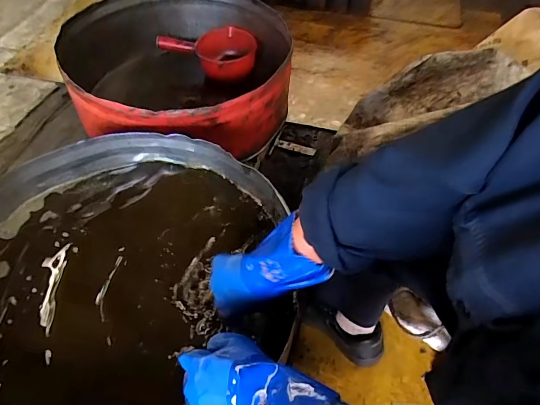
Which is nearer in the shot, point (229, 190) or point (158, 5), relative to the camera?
point (229, 190)

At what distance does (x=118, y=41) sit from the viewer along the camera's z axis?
1.057 m

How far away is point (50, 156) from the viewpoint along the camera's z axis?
2.222ft

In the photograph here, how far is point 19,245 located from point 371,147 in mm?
745

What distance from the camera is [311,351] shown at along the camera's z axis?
0.812 metres

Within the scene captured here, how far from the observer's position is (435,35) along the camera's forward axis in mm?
1451

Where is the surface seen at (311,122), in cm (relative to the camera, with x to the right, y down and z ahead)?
(13.6, -26.5, 124.4)

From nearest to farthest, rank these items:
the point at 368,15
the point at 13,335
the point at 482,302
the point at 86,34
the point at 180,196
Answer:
the point at 482,302
the point at 13,335
the point at 180,196
the point at 86,34
the point at 368,15

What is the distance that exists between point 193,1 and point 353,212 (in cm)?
96.8

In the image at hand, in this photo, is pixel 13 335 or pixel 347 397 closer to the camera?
pixel 13 335

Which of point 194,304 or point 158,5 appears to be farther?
point 158,5

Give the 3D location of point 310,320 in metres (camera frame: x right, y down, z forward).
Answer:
(0.090, 0.268, 0.833)

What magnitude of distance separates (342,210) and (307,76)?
108.9cm

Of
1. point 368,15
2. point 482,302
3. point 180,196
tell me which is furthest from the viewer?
point 368,15

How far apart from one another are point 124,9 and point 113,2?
0.034 m

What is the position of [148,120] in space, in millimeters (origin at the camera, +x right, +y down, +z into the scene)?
(-251, -168, 760)

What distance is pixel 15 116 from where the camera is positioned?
1.215 metres

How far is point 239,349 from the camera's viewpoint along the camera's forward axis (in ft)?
1.395

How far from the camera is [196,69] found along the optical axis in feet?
3.974

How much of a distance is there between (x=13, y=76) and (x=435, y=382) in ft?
5.310

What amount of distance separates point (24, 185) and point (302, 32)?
3.891ft

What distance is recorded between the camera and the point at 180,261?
2.089 feet

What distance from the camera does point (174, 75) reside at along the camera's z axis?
120.7cm
